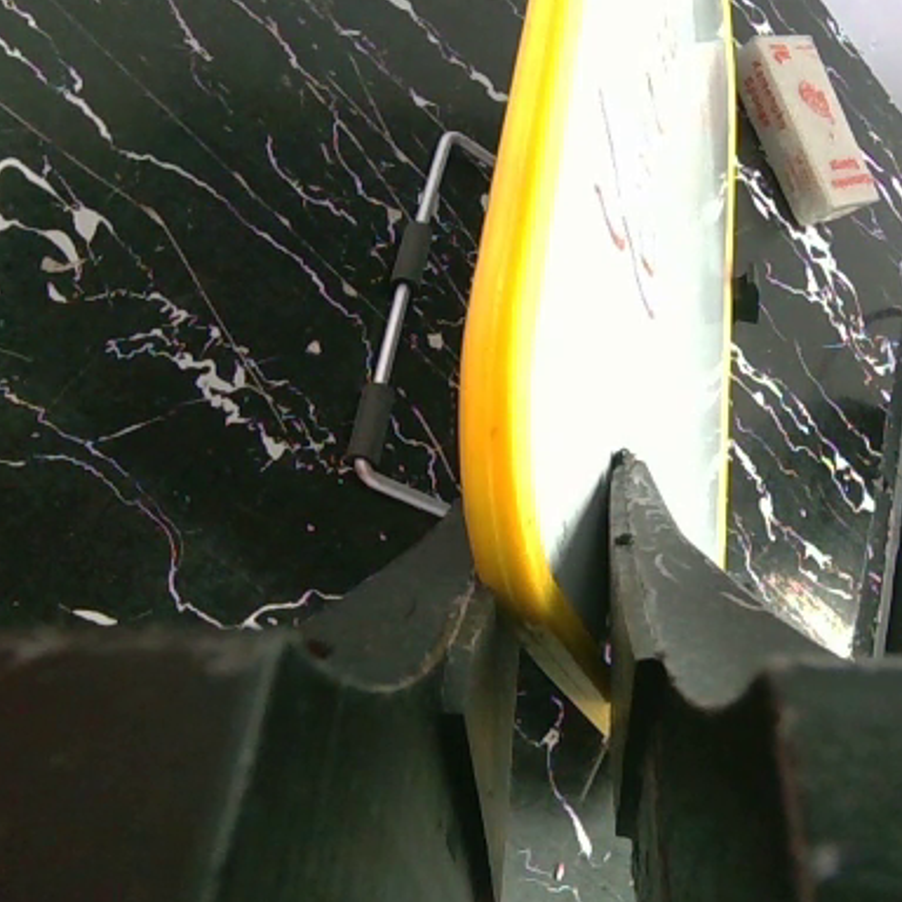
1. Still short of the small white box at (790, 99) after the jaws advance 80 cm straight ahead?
nope
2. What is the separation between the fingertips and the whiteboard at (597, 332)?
approximately 3.2 cm
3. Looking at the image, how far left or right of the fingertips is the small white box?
13.1 cm right
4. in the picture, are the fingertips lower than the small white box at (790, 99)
yep
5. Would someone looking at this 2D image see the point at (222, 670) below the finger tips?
yep
